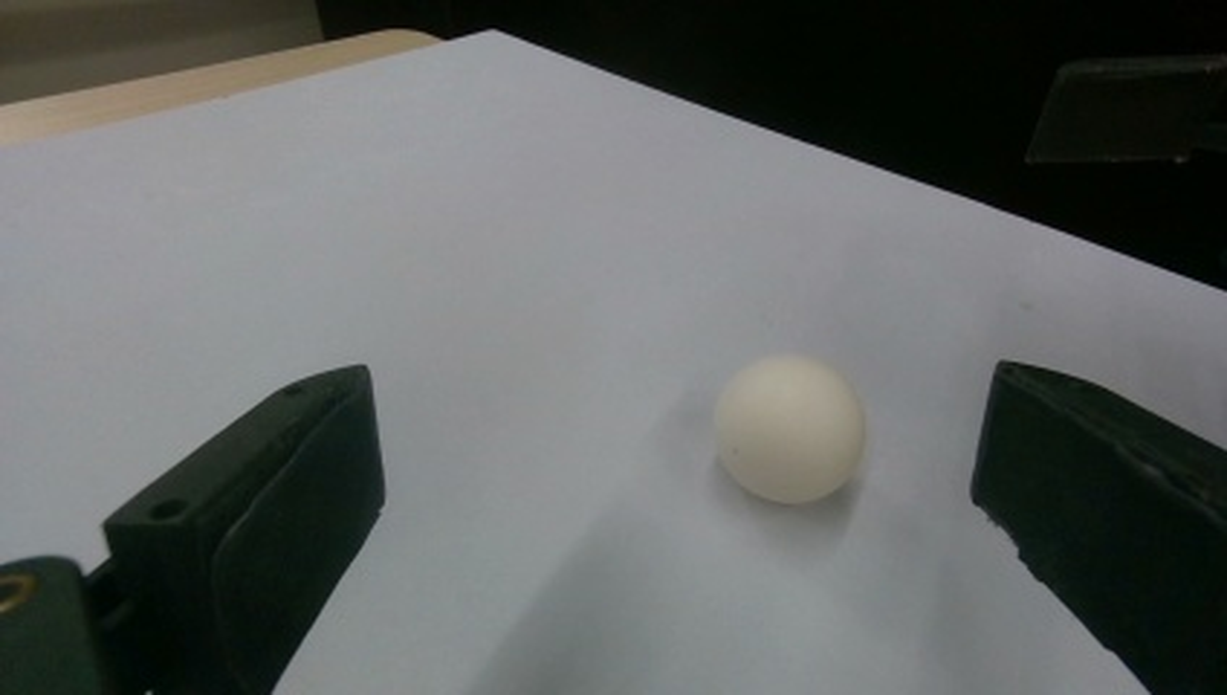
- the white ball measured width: 3.7 cm
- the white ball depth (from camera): 15.6 cm
